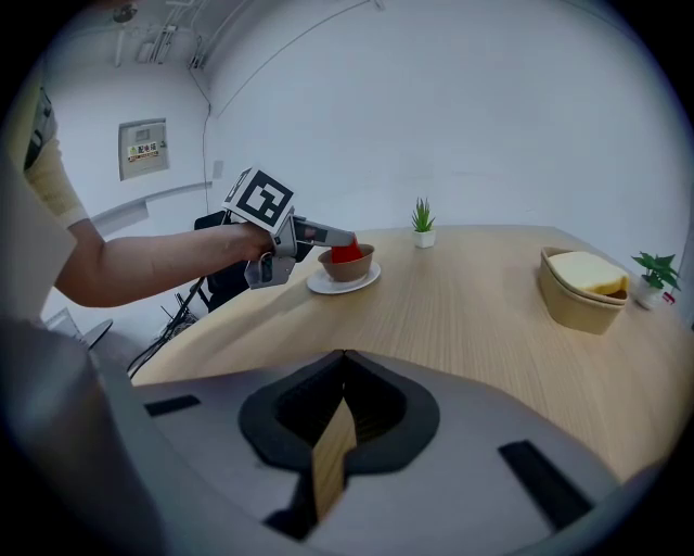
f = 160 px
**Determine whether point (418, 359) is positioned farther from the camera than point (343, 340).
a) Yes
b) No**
b)

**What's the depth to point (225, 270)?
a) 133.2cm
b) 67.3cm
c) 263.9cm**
a)

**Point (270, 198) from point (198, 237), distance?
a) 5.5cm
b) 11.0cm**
b)

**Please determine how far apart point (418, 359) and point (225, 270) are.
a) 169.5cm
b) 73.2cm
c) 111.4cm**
a)

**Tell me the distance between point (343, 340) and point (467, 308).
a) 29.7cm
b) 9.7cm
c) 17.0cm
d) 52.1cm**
c)

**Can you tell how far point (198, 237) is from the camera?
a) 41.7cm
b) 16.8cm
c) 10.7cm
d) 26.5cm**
b)

